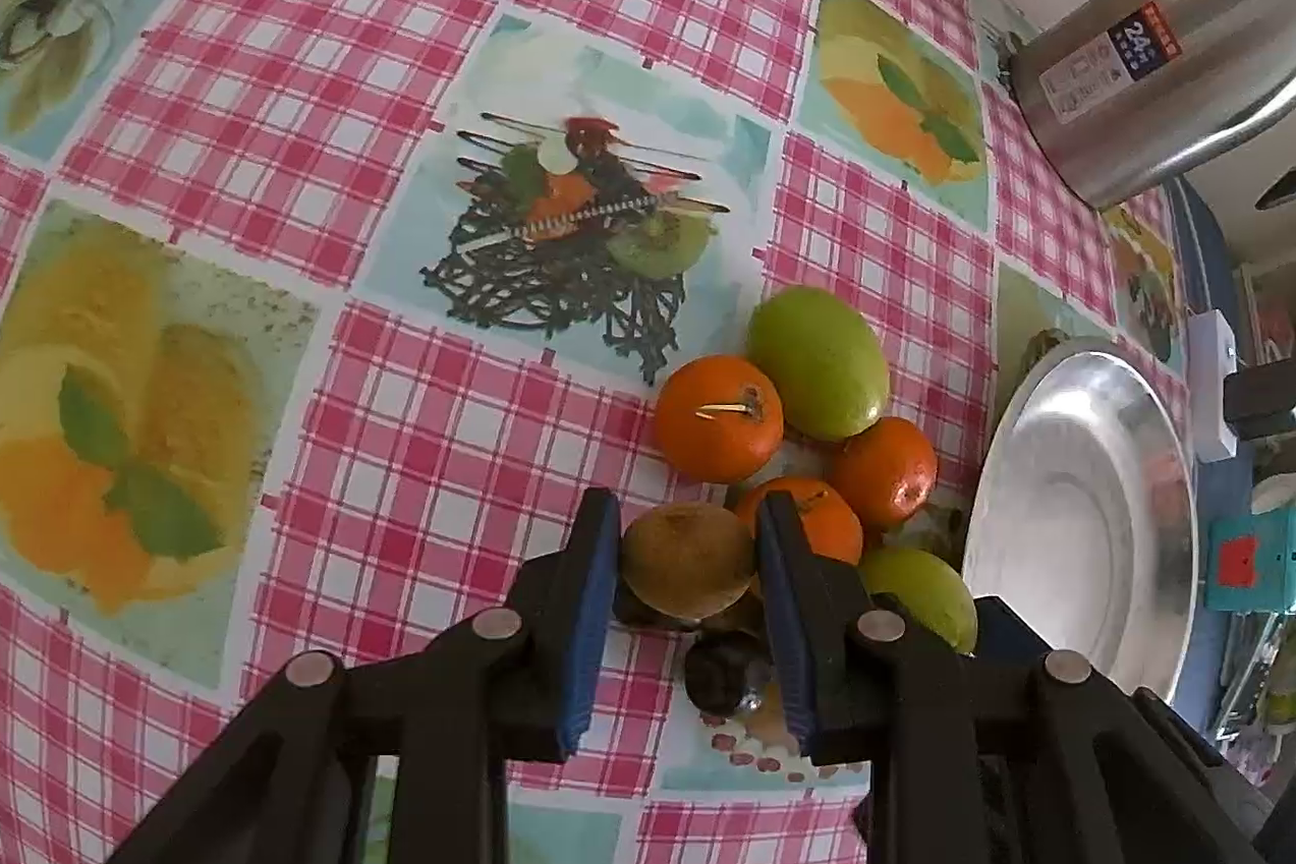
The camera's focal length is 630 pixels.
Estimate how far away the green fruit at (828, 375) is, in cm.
19.2
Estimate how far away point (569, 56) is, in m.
0.210
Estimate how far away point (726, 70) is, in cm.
23.6
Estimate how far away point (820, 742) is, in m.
0.064
